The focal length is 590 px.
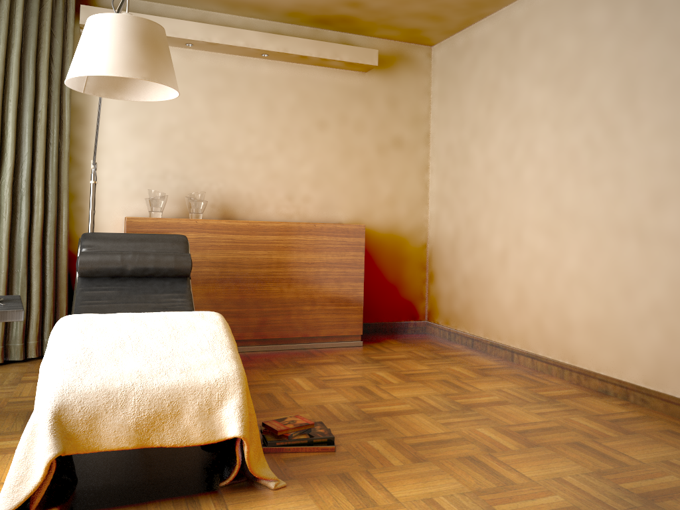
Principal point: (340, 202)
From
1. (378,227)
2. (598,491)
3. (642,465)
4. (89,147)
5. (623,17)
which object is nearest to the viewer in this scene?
(598,491)

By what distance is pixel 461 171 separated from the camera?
4.62 meters

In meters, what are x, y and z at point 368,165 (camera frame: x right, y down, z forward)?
(0.23, -0.31, 4.87)

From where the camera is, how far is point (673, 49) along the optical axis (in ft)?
9.55

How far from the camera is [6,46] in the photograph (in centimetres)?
350

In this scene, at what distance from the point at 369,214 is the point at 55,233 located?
7.69ft

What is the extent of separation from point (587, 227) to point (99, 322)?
2.64 meters

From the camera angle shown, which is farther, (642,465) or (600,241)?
(600,241)

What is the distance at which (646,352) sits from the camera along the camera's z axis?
9.76 ft

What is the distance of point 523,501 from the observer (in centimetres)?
188

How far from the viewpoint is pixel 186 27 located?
163 inches

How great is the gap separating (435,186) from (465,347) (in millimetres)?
1356

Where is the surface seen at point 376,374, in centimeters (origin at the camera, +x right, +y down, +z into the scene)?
(22, 102, 348)

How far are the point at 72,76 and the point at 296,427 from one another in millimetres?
1617

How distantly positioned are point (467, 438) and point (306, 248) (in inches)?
79.4

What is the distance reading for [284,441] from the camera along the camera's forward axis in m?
2.24

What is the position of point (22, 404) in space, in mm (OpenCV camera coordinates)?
(-1474, 940, 2721)

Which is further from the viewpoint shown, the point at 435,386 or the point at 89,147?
the point at 89,147

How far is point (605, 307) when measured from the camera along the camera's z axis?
3.23m

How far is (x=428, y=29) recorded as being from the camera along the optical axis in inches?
185

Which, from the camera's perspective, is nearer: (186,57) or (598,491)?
(598,491)

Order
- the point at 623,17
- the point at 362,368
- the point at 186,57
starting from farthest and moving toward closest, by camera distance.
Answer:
1. the point at 186,57
2. the point at 362,368
3. the point at 623,17

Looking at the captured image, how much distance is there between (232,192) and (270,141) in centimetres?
50
